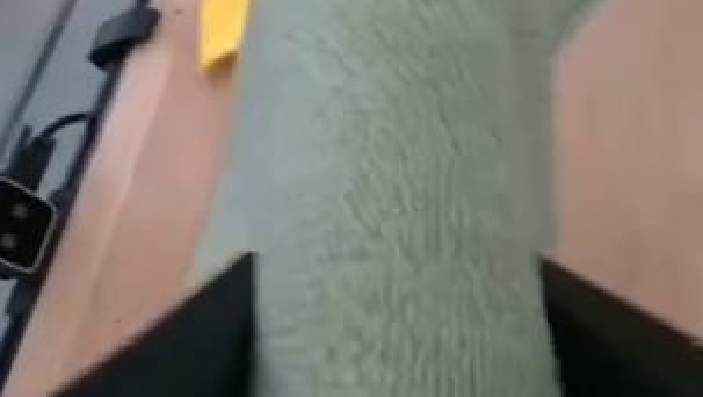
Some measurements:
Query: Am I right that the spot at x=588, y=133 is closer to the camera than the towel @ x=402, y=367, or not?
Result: no
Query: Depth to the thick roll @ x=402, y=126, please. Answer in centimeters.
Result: roughly 9.0 cm
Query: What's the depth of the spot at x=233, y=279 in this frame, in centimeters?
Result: roughly 9.2 cm
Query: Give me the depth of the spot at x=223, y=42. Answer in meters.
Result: roughly 0.417 m
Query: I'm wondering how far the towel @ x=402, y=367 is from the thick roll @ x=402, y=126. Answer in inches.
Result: roughly 1.1 in
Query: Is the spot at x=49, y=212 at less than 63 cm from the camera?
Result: yes
